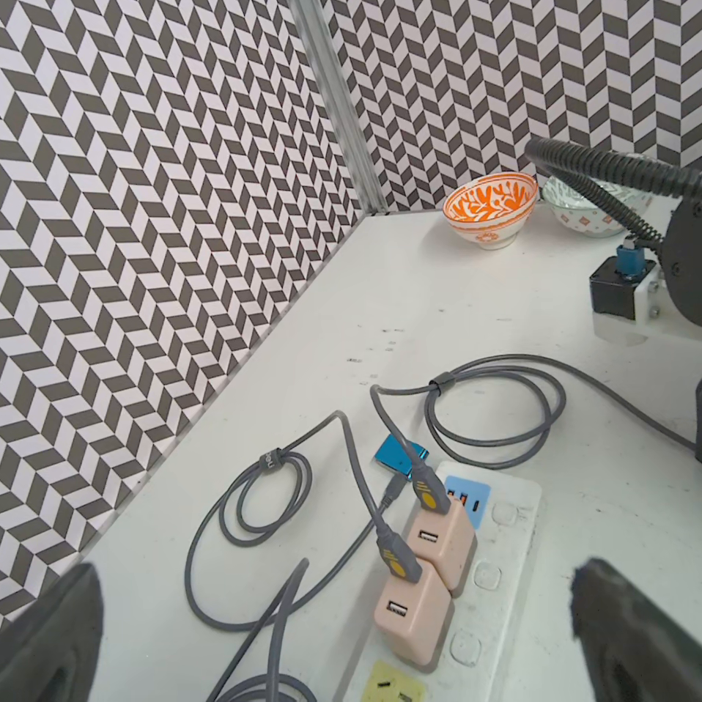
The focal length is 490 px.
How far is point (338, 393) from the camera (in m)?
0.53
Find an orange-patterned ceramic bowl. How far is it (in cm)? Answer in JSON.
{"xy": [488, 209], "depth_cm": 62.5}
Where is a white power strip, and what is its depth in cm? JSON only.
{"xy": [503, 498], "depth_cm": 35.8}
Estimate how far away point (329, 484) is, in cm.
44.4
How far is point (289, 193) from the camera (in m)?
0.72
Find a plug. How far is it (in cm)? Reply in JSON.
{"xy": [415, 605], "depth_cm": 28.3}
